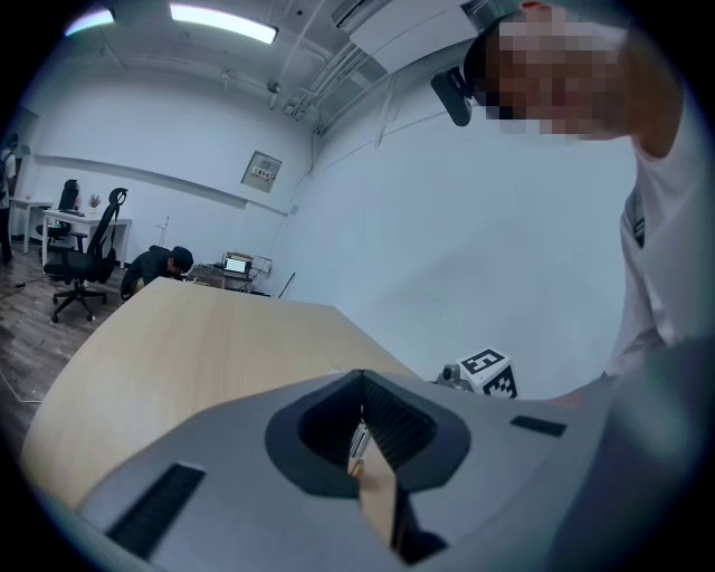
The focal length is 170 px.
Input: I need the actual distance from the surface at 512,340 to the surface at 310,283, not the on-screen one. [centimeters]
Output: Approximately 143.9 centimeters.
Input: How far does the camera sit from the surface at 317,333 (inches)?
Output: Approximately 27.3 inches.
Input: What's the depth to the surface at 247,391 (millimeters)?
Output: Approximately 296 millimeters.
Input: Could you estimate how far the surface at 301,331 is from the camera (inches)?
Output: Approximately 25.8 inches.
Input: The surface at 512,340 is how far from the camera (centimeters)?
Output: Approximately 40.7 centimeters.
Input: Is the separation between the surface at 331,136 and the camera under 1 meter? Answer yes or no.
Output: No.
